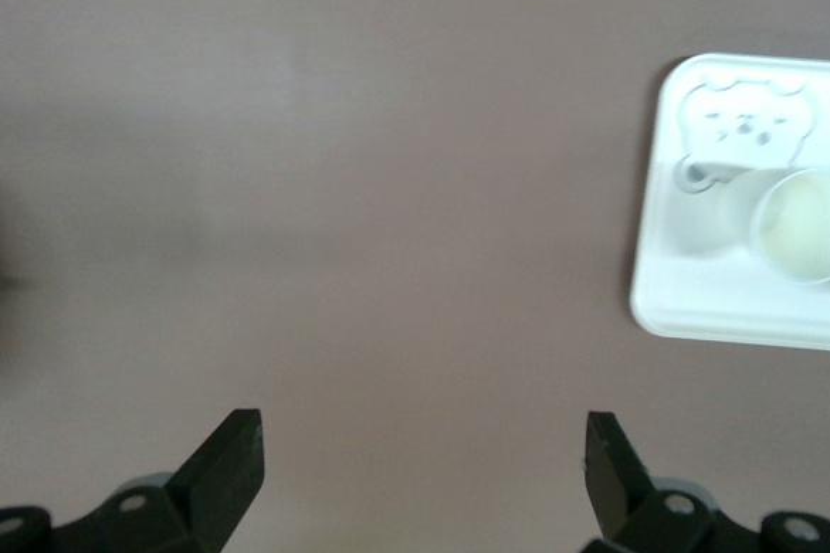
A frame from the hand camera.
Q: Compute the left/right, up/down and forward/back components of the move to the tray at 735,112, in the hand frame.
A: 8.7 inches to the right, 5.2 inches up and 10.4 inches forward, gripper frame.
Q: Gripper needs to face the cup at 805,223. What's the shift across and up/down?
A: Move 11.0 inches to the right and 1.8 inches up to align with the cup at 805,223.
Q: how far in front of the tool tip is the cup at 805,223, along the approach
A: It's 10.4 inches.
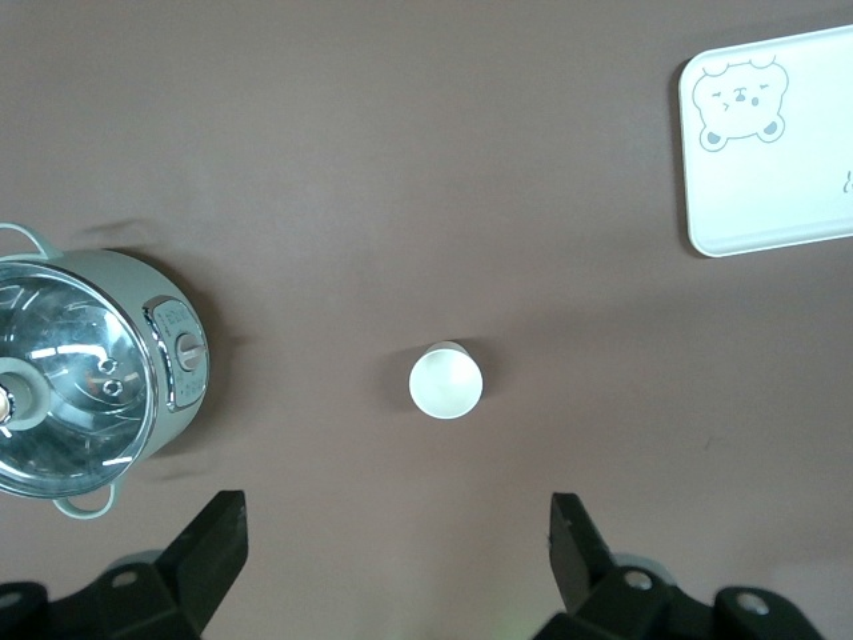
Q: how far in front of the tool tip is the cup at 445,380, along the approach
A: It's 14.5 inches.
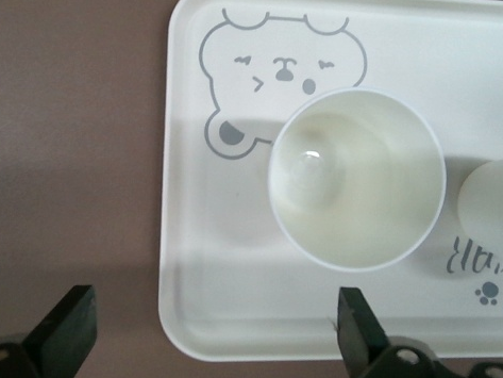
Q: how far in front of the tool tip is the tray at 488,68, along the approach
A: It's 4.3 inches.
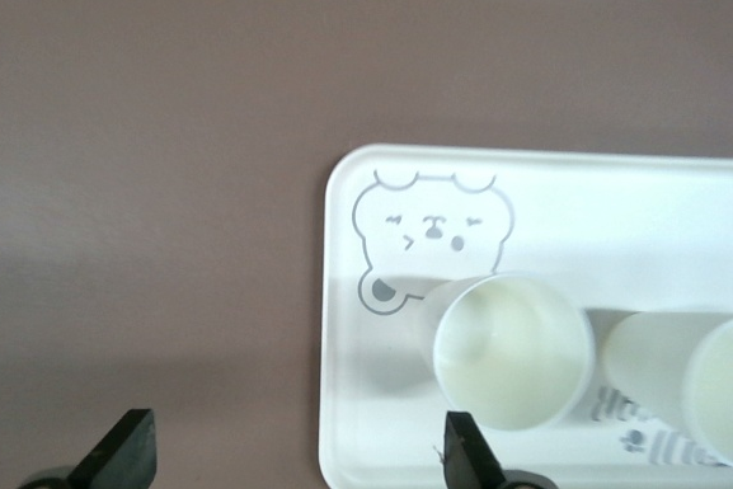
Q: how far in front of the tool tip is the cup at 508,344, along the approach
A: It's 5.9 inches.
